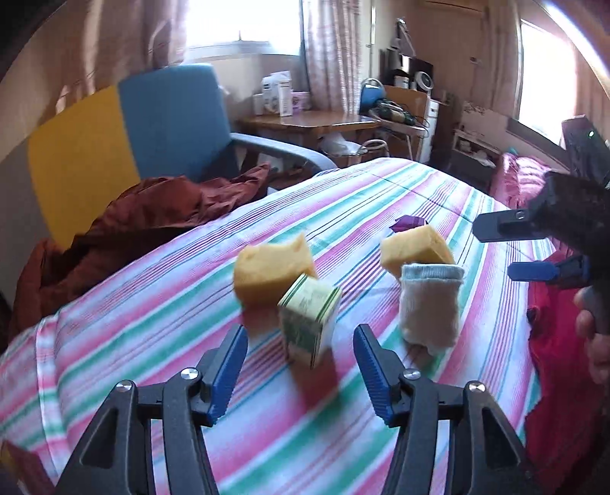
Compute the norm of the vector from the point at (450,157) to the point at (315,240). Give it in centimeters. No need to be exact.
Answer: 254 centimeters
Compute the norm of the vector from the point at (374,241) to the point at (352,278). Give it in centimeters. No need to be exact.
Answer: 8 centimeters
Compute the norm of the vector from the point at (356,107) to the point at (413,80). Give it in centimeters. No need to be exact.
Answer: 97 centimeters
Can you tell me whether the point at (315,240) or the point at (450,157) is closer to the camera?
Answer: The point at (315,240)
Guess how far the point at (352,278) is from the lens. Give it in centimeters. No need to be exact.
Answer: 25 centimeters
Checking: how far is the point at (356,107) from my camera right now (centimeters)? No need to be exact.
Answer: 124 centimeters
How far does the point at (374,241) lie from the point of view of this shot (centimeters)? No need to be exact.
Answer: 30 centimeters
Distance of the point at (225,226) from the lens (centimeters)? No need to be exact.
Answer: 32 centimeters
